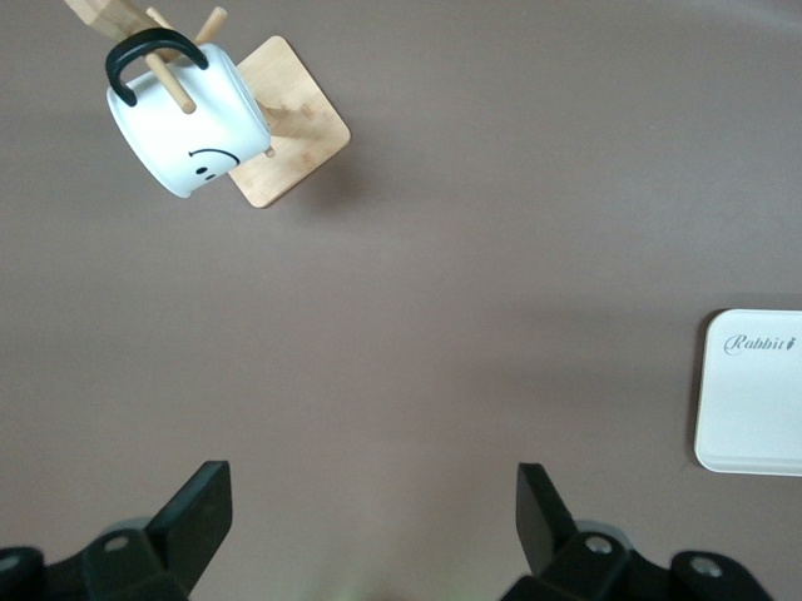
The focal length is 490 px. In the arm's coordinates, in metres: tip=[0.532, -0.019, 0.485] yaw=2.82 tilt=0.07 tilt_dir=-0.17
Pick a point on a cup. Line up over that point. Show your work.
Cup: pixel (196, 147)
Spot straight below the gripper: (421, 316)
Offset right in the picture ≈ -0.148 m
Offset up in the picture ≈ 0.160 m
Picture right, in the arm's axes = (cos(yaw), sin(yaw)) = (cos(2.82), sin(2.82)) = (-0.949, 0.316)
Picture up, in the arm's axes = (-sin(yaw), cos(yaw)) = (-0.316, -0.949)
Move = offset right × picture right + offset up × picture up = -0.148 × (-0.949, 0.316) + 0.160 × (-0.316, -0.949) = (0.090, -0.199) m
Target = tip + move = (0.532, -0.019) + (0.090, -0.199) = (0.622, -0.218) m
Distance to move = √(0.090² + (-0.199)²) = 0.218 m
Lined up before the move (within 0.02 m)? 0.218 ≥ 0.02, so no
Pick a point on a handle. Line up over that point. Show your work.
Handle: pixel (148, 40)
Spot straight below the gripper: (421, 316)
Offset right in the picture ≈ -0.160 m
Offset up in the picture ≈ 0.220 m
Picture right, in the arm's axes = (cos(yaw), sin(yaw)) = (cos(2.82), sin(2.82)) = (-0.949, 0.316)
Picture up, in the arm's axes = (-sin(yaw), cos(yaw)) = (-0.316, -0.949)
Move = offset right × picture right + offset up × picture up = -0.160 × (-0.949, 0.316) + 0.220 × (-0.316, -0.949) = (0.082, -0.259) m
Target = tip + move = (0.532, -0.019) + (0.082, -0.259) = (0.614, -0.278) m
Distance to move = √(0.082² + (-0.259)²) = 0.272 m
Lined up before the move (within 0.02 m)? 0.272 ≥ 0.02, so no
